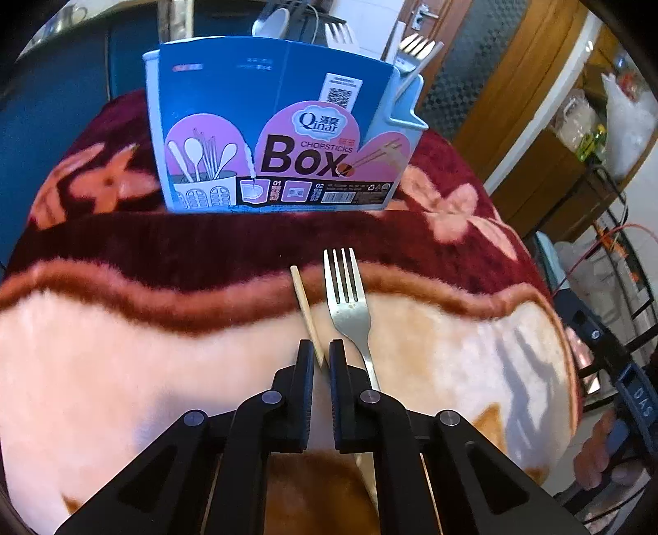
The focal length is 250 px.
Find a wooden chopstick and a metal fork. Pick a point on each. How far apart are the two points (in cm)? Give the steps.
Wooden chopstick: at (303, 304), depth ≈ 13.7 cm
Metal fork: at (348, 304), depth ≈ 14.5 cm
Difference across the image ≈ 2.5 cm
Depth difference = 14.5 − 13.7 = 0.8 cm
Total distance = √(difference across the image² + depth difference²) = √(2.5² + 0.8²) = 2.6 cm
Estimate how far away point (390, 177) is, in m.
0.182
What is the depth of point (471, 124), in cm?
102.4
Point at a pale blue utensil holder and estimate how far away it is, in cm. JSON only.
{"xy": [405, 103], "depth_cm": 16.3}
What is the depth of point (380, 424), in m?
0.066
